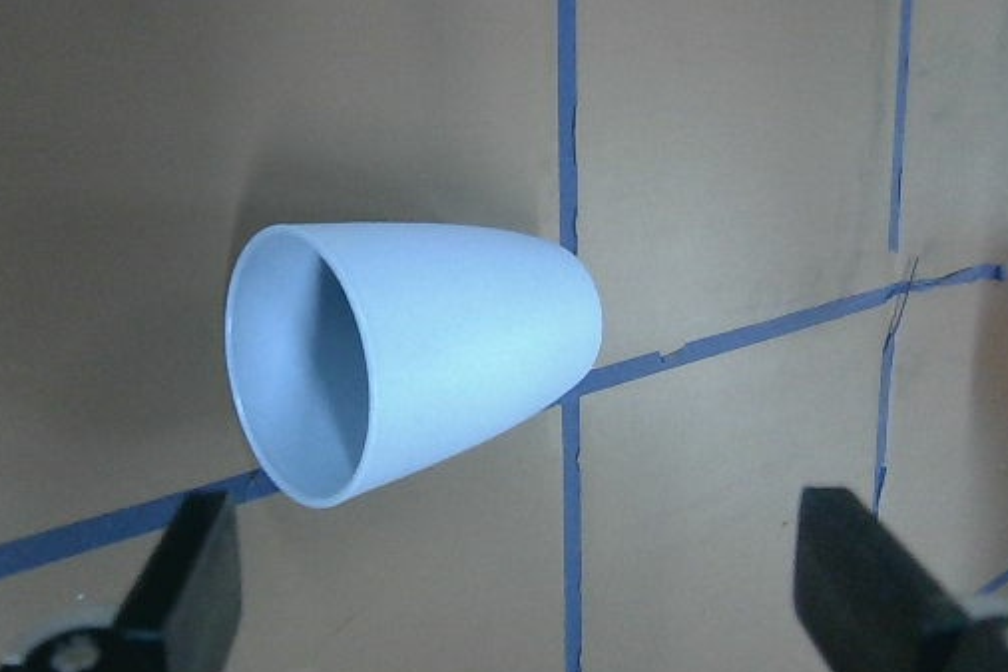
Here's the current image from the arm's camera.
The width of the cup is 70 millimetres.
